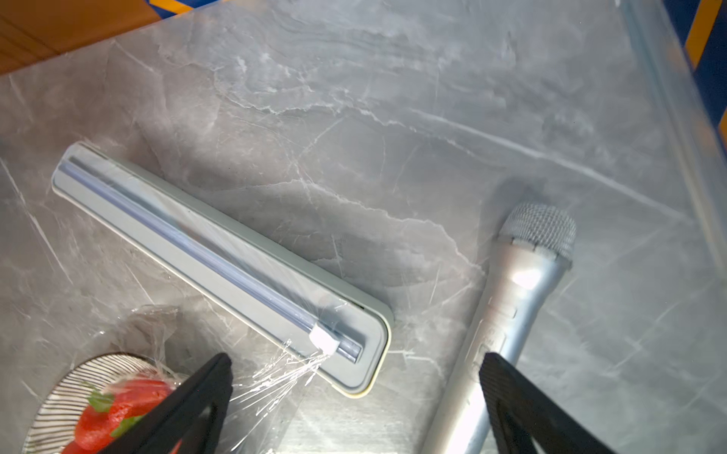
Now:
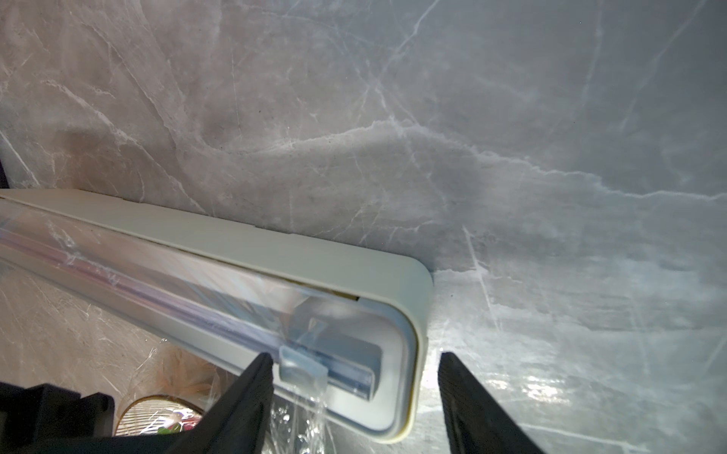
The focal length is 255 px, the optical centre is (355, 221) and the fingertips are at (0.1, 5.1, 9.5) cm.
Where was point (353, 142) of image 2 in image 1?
[280, 189]
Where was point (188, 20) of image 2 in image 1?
[195, 115]
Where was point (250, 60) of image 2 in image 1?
[229, 141]
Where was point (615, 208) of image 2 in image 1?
[393, 226]
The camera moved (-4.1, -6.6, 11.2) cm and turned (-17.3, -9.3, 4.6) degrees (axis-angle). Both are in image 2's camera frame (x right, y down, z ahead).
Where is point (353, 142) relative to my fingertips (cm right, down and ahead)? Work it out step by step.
Same point in image 1: (280, 189)
Lens distortion: small
With the camera's turn undone = (280, 189) rotated by (17.3, 9.3, -4.6) degrees = (314, 113)
Parallax in x = 314 - 353 = -39 px
Pixels from centre = 314 - 355 = -41 px
Depth = (focal length * move right - pixels from centre * move ahead) / parallax = (255 * (-4.1) - (-41) * 11.2) / (-39) = (-1045.5 - (-459.2)) / (-39) = -586.3 / (-39) = 15.0 cm
Right of the camera: about -0.1 cm
Down from the camera: about -4.3 cm
Offset = (right, down, depth) - fingertips = (-0.1, -4.3, 15.0) - (0.1, 5.1, 9.5) = (-0.2, -9.4, 5.5) cm
Between the fingers? no
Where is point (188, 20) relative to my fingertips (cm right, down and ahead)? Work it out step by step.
Same point in image 1: (195, 115)
Lens distortion: small, but non-square pixels can throw off triangulation
Depth by eye: about 18.3 cm
Right of the camera: about -12.1 cm
Down from the camera: about -13.5 cm
Offset = (right, down, depth) - fingertips = (-12.1, -13.5, 18.3) - (0.1, 5.1, 9.5) = (-12.2, -18.6, 8.8) cm
Between the fingers? no
